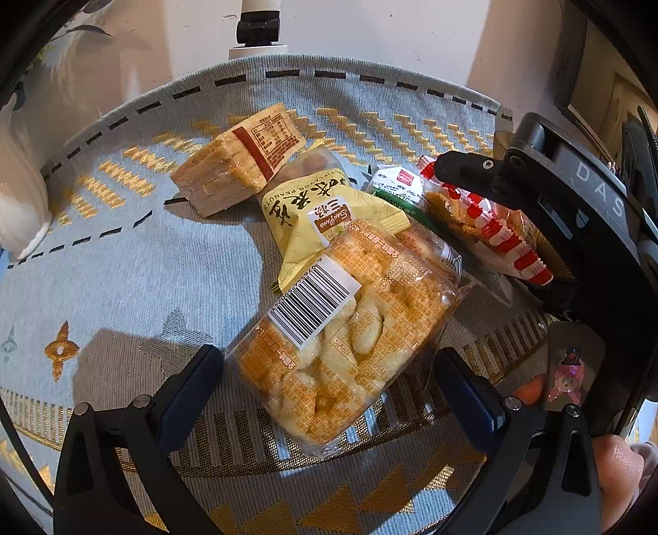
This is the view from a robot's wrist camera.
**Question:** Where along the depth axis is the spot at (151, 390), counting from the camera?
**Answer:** 9.4cm

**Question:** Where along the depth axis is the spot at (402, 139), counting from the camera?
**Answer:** 21.9cm

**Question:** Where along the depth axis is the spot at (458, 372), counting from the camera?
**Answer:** 8.6cm

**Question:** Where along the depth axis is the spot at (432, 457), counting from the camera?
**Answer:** 9.0cm

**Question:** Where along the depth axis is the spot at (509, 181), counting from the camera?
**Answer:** 7.0cm

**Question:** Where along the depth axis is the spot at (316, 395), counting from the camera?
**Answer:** 7.4cm

